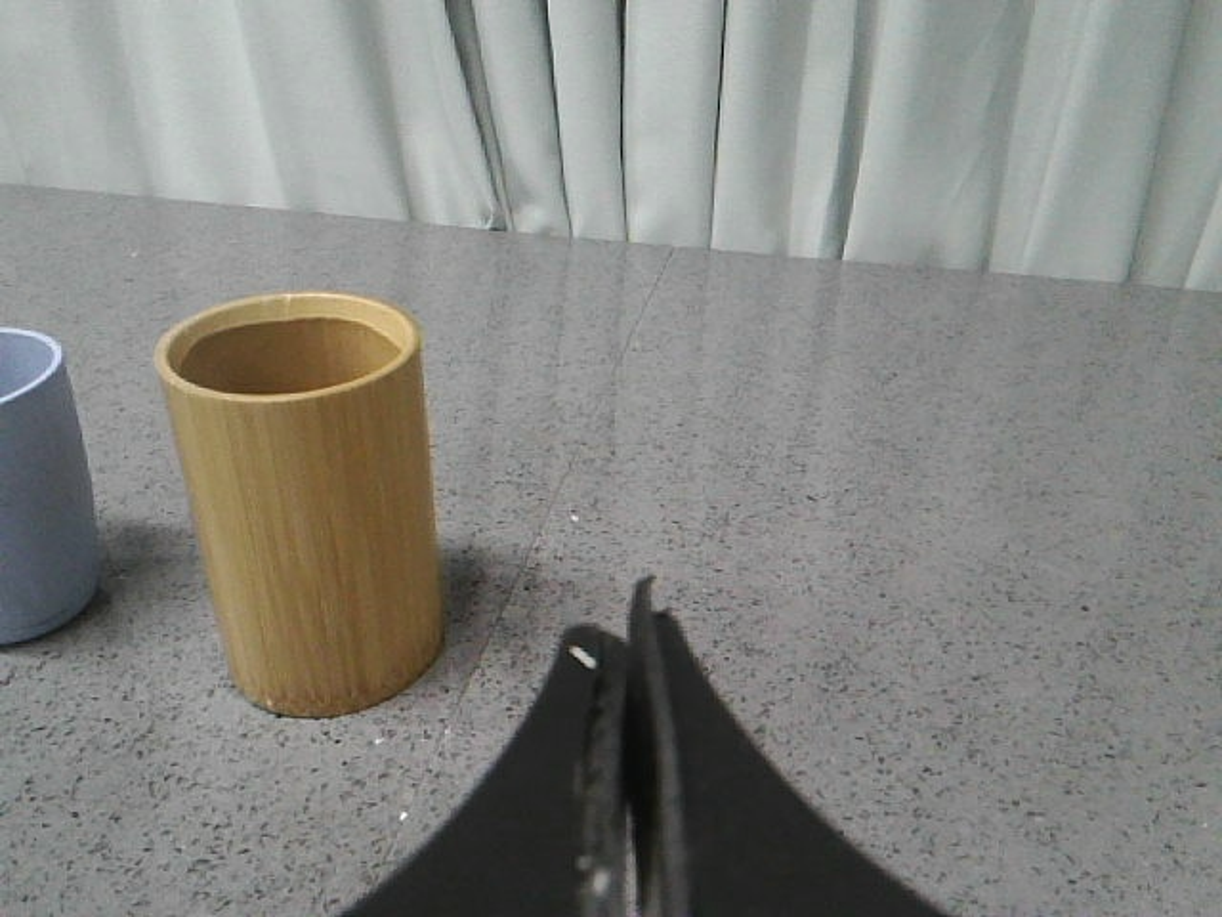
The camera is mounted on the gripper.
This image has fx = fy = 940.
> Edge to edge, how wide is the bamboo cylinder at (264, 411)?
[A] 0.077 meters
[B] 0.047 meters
A
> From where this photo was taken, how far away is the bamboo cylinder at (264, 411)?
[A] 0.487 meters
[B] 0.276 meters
B
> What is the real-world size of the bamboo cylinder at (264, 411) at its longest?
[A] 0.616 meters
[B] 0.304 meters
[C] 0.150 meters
C
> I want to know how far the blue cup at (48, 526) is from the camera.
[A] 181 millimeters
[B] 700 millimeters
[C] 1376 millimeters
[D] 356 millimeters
D
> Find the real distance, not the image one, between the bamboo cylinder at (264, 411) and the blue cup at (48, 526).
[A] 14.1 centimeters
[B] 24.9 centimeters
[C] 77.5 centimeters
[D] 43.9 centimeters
A
